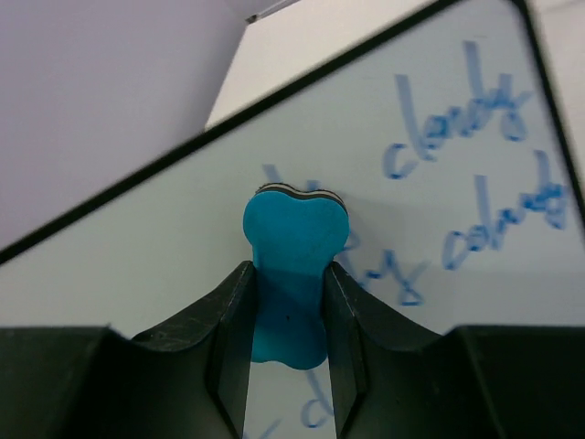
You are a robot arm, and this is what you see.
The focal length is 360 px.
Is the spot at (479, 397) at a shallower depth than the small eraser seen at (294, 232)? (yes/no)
yes
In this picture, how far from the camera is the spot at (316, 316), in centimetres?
about 14 cm
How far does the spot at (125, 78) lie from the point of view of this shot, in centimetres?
about 61 cm
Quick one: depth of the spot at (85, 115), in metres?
about 0.57 m
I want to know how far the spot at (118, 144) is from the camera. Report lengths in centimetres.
about 61 cm
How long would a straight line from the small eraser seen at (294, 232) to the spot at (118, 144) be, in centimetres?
about 58 cm
